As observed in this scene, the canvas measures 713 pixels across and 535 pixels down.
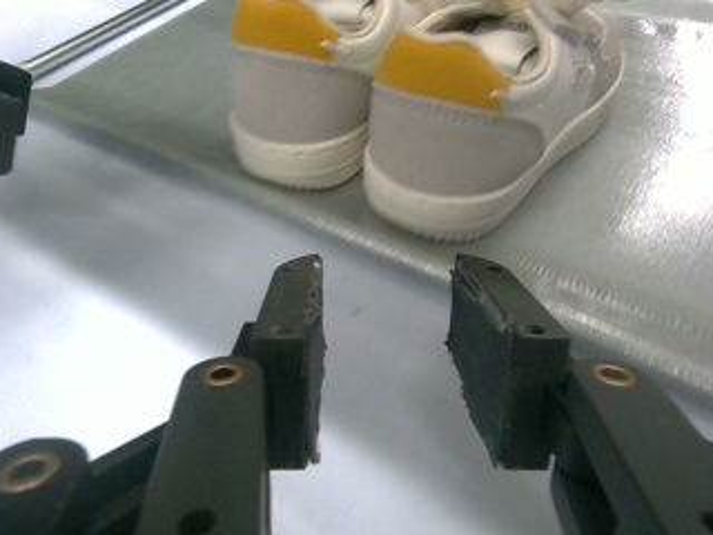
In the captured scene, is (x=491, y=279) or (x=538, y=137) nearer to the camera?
(x=491, y=279)

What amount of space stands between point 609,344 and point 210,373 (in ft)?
0.419

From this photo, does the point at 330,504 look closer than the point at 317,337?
No

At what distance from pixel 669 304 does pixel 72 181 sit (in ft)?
0.815

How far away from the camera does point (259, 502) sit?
50mm

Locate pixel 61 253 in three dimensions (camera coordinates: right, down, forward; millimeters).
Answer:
(-120, -6, 193)

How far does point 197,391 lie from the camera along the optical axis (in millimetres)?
67

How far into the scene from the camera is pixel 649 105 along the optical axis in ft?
0.754

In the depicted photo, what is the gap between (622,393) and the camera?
68mm

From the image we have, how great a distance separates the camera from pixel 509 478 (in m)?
0.130

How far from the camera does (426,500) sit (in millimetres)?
127

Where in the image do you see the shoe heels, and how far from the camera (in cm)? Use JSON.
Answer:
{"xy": [455, 134], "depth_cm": 15.1}

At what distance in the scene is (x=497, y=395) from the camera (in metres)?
0.082

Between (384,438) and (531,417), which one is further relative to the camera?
(384,438)

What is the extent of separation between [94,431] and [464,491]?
0.110 metres

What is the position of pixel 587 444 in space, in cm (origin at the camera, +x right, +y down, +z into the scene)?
(3.1, 2.4, 6.5)

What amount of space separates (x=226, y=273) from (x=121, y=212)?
2.50 inches

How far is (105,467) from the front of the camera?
0.202 feet
